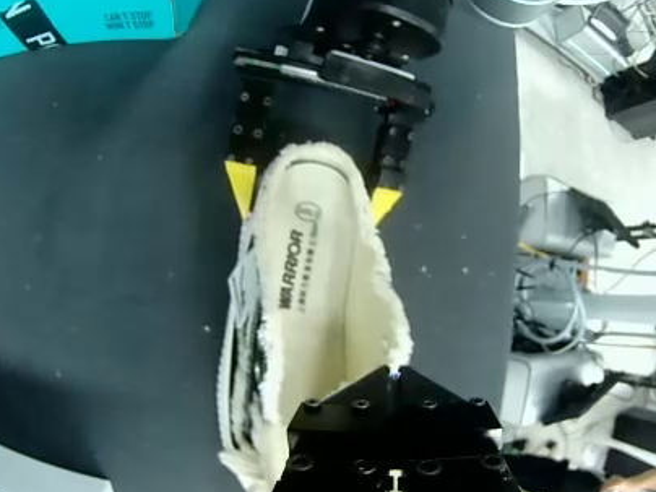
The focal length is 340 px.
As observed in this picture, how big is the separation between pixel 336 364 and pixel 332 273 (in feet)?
0.199

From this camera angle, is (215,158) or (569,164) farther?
(569,164)

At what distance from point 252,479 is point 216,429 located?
0.067 meters

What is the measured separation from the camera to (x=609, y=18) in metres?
1.013

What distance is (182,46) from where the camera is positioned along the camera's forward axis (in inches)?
9.05

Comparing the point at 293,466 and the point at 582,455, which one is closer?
the point at 293,466

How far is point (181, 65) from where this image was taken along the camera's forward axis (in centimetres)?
22.9

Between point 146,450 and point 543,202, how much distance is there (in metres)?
1.051

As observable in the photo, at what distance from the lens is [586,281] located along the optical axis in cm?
94.8

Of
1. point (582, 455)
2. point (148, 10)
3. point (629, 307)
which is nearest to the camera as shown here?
point (148, 10)

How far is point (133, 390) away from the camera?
0.204 metres

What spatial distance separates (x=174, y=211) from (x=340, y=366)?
155 millimetres

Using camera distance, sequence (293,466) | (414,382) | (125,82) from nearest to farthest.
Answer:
(293,466) → (414,382) → (125,82)

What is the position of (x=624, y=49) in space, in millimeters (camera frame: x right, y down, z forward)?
(1533, -1108, 1098)

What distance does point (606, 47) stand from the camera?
1.124 meters

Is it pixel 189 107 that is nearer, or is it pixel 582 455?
pixel 189 107

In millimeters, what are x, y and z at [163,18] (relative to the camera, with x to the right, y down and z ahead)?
(-137, -171, 200)

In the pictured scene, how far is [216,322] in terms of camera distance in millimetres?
226

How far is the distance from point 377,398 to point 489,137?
0.989ft

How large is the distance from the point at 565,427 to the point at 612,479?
2.041 ft

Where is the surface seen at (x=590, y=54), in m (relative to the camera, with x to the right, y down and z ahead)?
(1.346, -1.065, 1.225)

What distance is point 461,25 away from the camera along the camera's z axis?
0.311 meters

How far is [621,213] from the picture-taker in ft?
4.873
